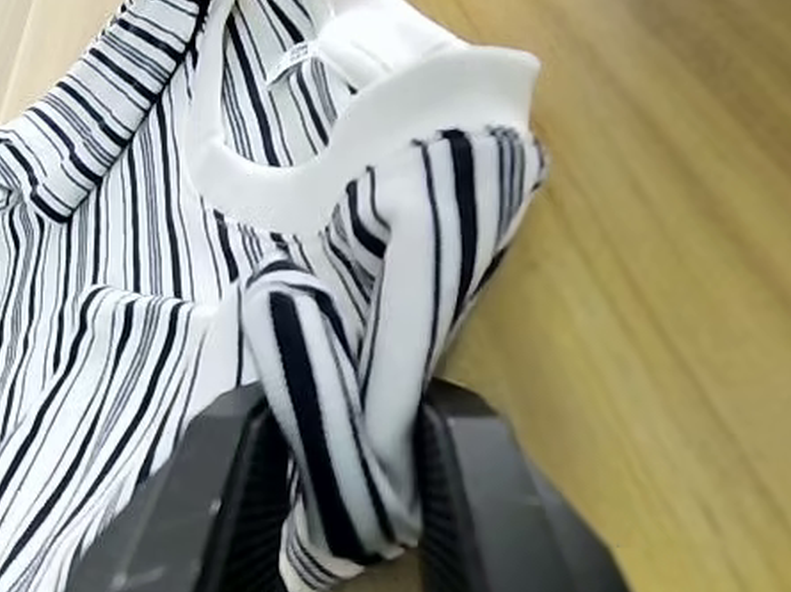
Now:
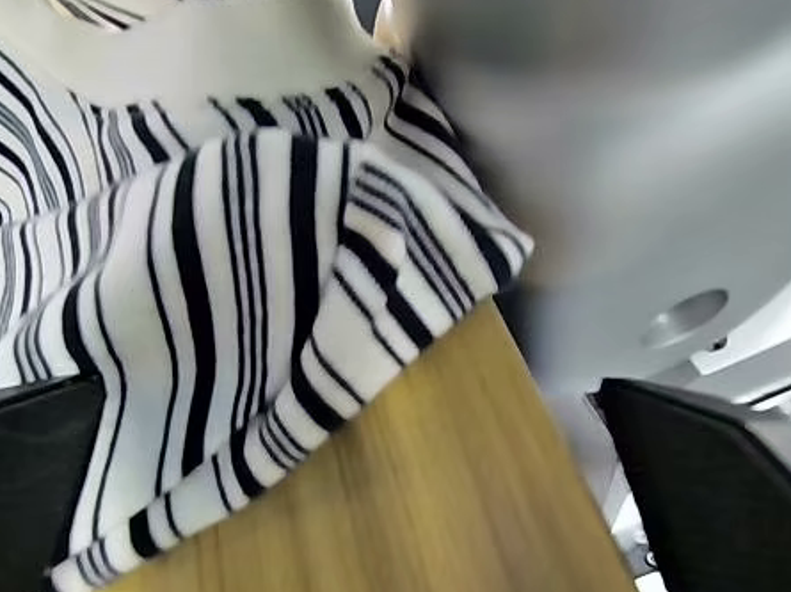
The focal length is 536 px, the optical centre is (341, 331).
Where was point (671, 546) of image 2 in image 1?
on the gripper
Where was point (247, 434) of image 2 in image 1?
moved
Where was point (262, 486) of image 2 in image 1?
moved
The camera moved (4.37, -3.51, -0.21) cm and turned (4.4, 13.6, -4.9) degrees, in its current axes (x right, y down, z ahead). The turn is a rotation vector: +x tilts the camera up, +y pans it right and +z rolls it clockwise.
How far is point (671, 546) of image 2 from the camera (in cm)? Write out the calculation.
Match in image 1: it moves with the camera, so can't triangulate
Estimated depth: about 7.8 cm
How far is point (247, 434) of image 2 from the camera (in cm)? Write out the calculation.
Match in image 1: it moved, so can't triangulate
Estimated depth: about 10.2 cm
